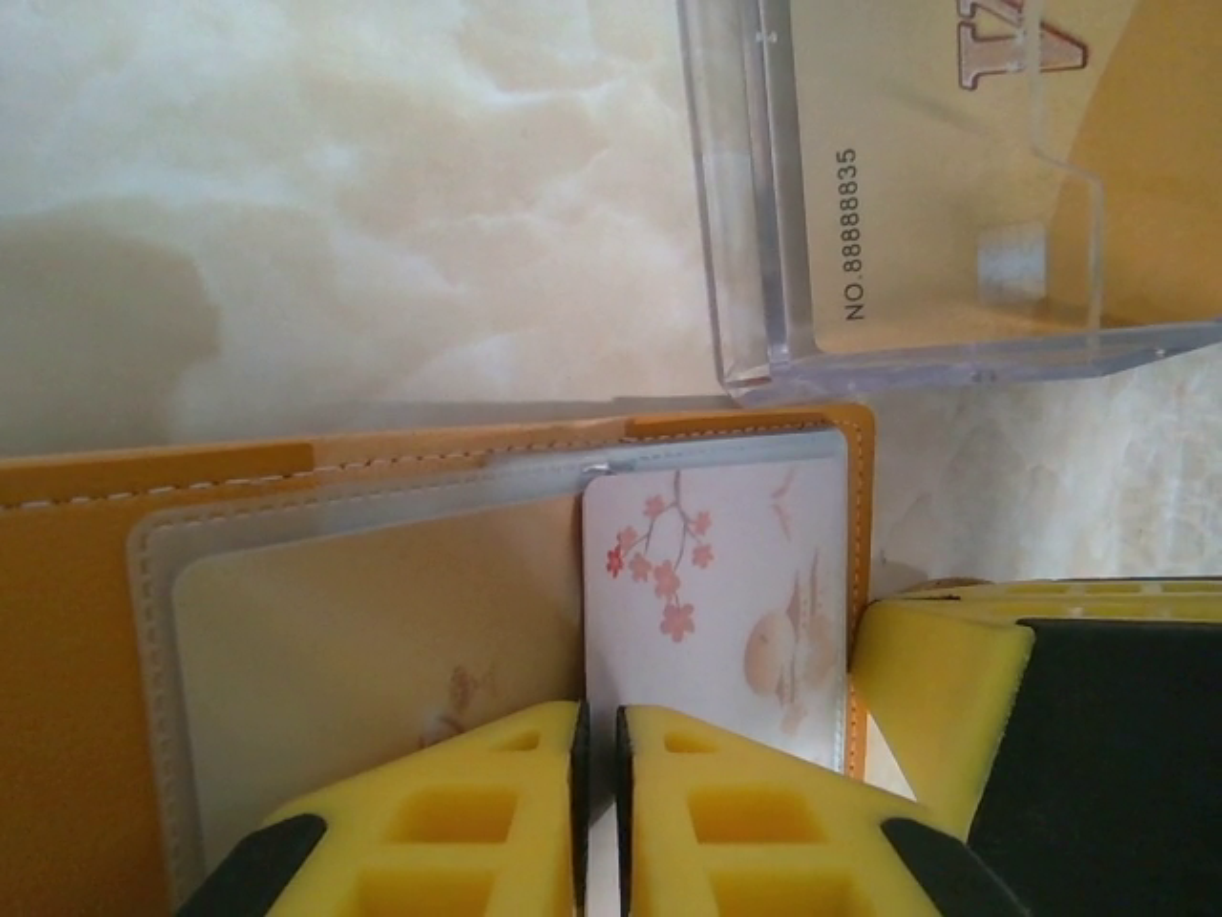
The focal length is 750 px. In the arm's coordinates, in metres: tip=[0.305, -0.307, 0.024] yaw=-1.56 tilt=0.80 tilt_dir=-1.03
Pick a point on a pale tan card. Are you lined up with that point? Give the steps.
Pale tan card: pixel (346, 652)
Spot straight below the gripper: (590, 731)
Gap right in the picture: about -0.030 m
Gap up in the picture: about 0.016 m
Picture right, in the arm's axes = (cos(yaw), sin(yaw)) = (cos(-1.56), sin(-1.56)) = (0.011, -1.000)
Picture up, in the arm's axes = (-sin(yaw), cos(yaw)) = (1.000, 0.011)
Move = gap right * picture right + gap up * picture up = -0.030 * (0.011, -1.000) + 0.016 * (1.000, 0.011) = (0.016, 0.030) m
New position = tip + move = (0.305, -0.307) + (0.016, 0.030) = (0.321, -0.277) m
Length of the move = sqrt(0.016^2 + 0.030^2) = 0.034 m
Lined up (within 0.02 m)? 0.034 >= 0.02, so no
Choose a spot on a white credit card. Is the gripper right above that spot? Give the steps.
White credit card: pixel (716, 595)
Spot straight below the gripper: (590, 731)
Gap right in the picture: about 0.023 m
Gap up in the picture: about 0.015 m
Picture right, in the arm's axes = (cos(yaw), sin(yaw)) = (cos(-1.56), sin(-1.56)) = (0.011, -1.000)
Picture up, in the arm's axes = (-sin(yaw), cos(yaw)) = (1.000, 0.011)
Move = gap right * picture right + gap up * picture up = 0.023 * (0.011, -1.000) + 0.015 * (1.000, 0.011) = (0.015, -0.023) m
New position = tip + move = (0.305, -0.307) + (0.015, -0.023) = (0.320, -0.330) m
Length of the move = sqrt(0.015^2 + (-0.023)^2) = 0.027 m
Lined up (within 0.02 m)? 0.027 >= 0.02, so no
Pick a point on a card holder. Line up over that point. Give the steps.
Card holder: pixel (77, 633)
Spot straight below the gripper: (590, 731)
Gap right in the picture: about -0.053 m
Gap up in the picture: about 0.023 m
Picture right, in the arm's axes = (cos(yaw), sin(yaw)) = (cos(-1.56), sin(-1.56)) = (0.011, -1.000)
Picture up, in the arm's axes = (-sin(yaw), cos(yaw)) = (1.000, 0.011)
Move = gap right * picture right + gap up * picture up = -0.053 * (0.011, -1.000) + 0.023 * (1.000, 0.011) = (0.022, 0.053) m
New position = tip + move = (0.305, -0.307) + (0.022, 0.053) = (0.327, -0.254) m
Length of the move = sqrt(0.022^2 + 0.053^2) = 0.057 m
Lined up before the move (within 0.02 m)? 0.057 >= 0.02, so no
